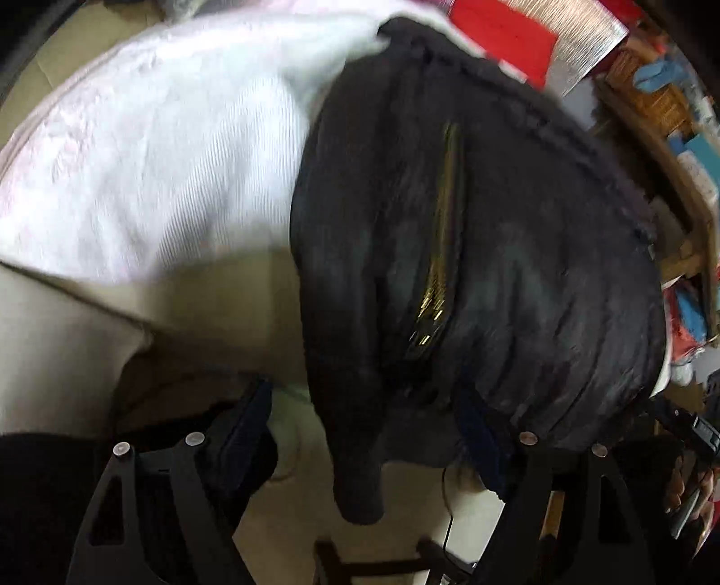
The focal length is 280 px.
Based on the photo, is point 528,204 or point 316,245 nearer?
point 316,245

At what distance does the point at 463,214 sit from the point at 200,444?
0.15 meters

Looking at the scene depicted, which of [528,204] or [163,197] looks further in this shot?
[528,204]

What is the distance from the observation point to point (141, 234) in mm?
113

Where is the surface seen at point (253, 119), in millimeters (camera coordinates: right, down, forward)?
(-61, -110, 124)

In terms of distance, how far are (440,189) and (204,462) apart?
0.509 feet

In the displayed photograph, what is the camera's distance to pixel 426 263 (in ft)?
0.43

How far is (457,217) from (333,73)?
0.422 feet

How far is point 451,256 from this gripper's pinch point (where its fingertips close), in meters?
0.08

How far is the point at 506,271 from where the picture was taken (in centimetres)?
13.6

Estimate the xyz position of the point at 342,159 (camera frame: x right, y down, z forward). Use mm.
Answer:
(-8, -75, 124)

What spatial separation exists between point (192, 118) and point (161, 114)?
1.39 inches

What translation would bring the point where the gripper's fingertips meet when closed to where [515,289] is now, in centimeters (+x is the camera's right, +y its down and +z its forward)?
(8.7, -4.6, 0.6)

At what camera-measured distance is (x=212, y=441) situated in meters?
0.07

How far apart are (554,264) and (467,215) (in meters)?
0.07

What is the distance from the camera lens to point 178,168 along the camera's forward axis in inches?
4.65

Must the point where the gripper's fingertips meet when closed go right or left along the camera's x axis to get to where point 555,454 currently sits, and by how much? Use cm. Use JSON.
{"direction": "right", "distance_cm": 6.1}

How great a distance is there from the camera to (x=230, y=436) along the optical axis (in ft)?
0.23

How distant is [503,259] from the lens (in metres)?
0.14

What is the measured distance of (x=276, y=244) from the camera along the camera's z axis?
0.13 metres

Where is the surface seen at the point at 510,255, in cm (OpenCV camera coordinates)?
(8.5, -3.0, 13.6)

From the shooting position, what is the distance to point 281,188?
127 millimetres

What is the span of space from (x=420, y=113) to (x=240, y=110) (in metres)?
0.11
